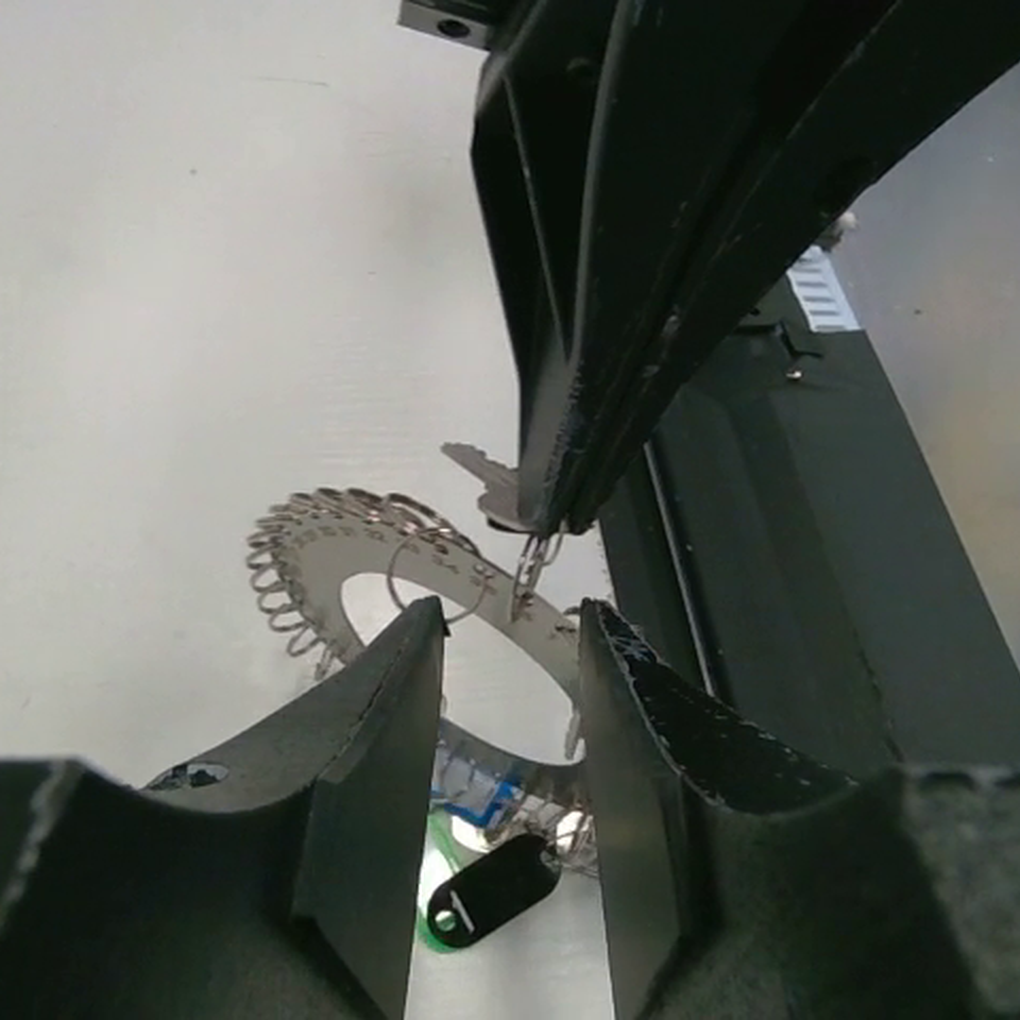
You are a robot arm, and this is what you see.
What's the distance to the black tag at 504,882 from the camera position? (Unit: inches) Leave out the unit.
11
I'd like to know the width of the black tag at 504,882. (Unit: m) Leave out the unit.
0.02
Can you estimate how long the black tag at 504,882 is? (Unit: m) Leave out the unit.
0.05
